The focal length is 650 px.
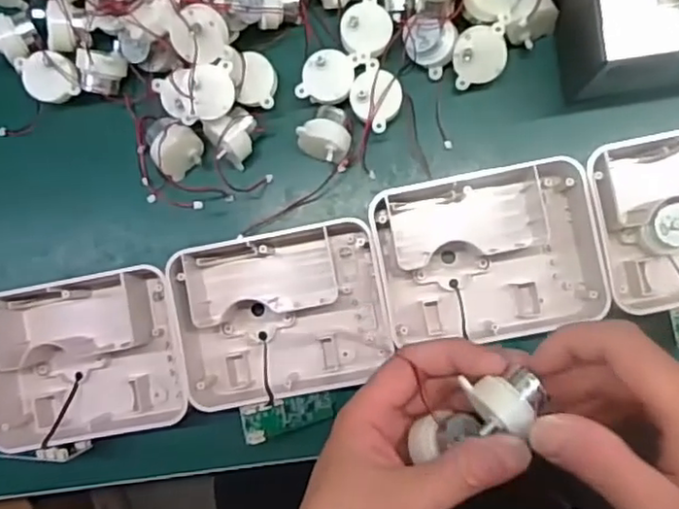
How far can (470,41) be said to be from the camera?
1.282ft

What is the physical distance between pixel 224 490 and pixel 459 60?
41.7 cm

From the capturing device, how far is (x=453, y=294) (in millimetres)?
406

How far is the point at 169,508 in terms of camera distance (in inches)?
50.37

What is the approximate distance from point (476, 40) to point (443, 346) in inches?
7.75

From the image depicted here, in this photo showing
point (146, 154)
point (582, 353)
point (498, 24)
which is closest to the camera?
point (582, 353)

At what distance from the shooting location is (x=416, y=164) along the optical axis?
425mm

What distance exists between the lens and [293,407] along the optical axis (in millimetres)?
398

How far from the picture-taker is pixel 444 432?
308mm

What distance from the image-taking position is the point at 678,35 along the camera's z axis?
333 mm

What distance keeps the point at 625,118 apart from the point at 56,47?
370 mm

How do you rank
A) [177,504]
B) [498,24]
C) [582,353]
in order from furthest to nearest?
[177,504], [498,24], [582,353]

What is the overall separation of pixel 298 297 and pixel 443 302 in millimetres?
92

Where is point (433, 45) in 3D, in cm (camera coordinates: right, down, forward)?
(5.8, -12.8, 39.5)

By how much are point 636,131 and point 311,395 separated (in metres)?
0.269

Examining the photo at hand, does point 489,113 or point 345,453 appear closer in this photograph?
point 345,453

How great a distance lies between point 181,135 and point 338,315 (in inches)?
5.98

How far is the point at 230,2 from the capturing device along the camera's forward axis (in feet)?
1.280

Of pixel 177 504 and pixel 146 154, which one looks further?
pixel 177 504

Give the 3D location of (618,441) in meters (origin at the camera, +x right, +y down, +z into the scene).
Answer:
(0.106, 0.071, 0.245)

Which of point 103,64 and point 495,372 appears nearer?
point 495,372

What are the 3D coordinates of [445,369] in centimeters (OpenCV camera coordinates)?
(4.9, 5.4, 30.1)

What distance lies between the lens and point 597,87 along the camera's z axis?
0.368 metres
